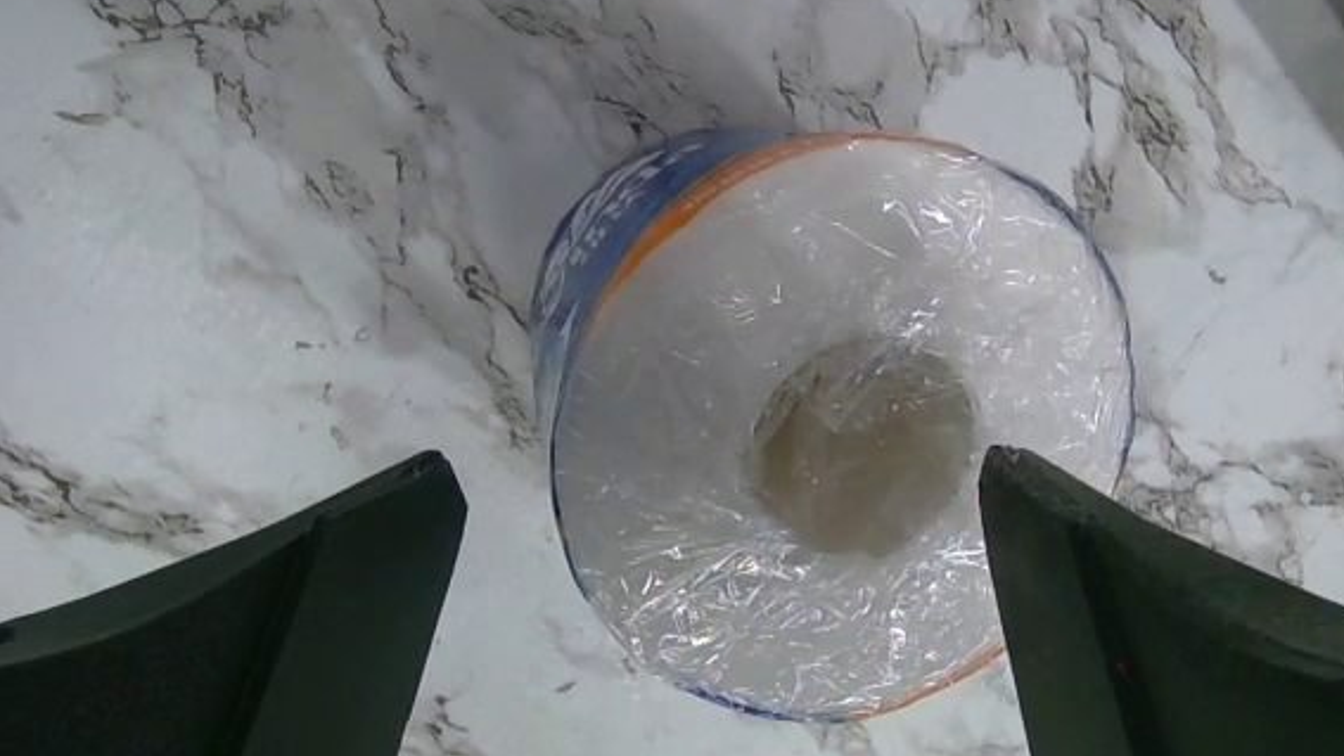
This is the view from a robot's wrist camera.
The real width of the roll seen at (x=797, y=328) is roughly 10.2 cm.
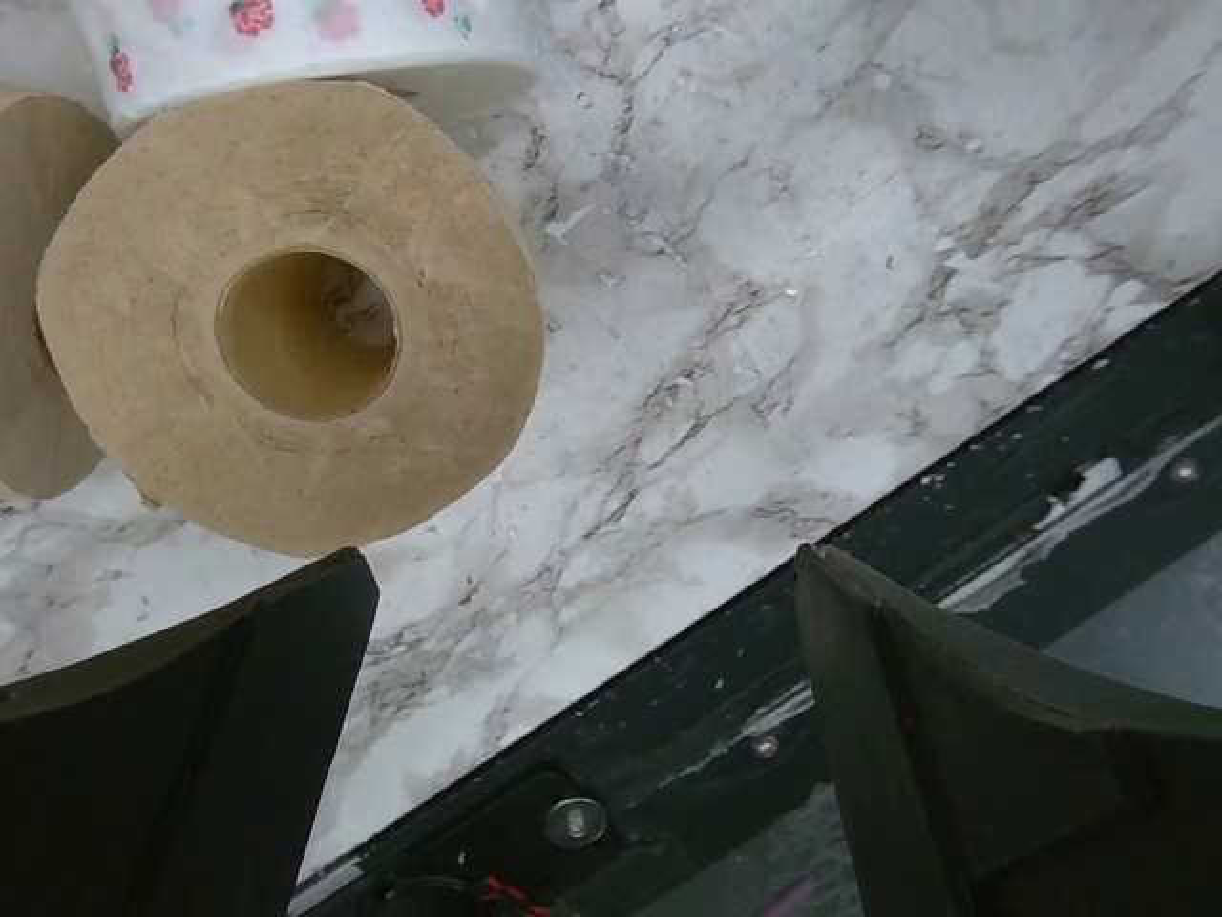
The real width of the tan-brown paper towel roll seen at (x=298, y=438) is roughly 10.9 cm.
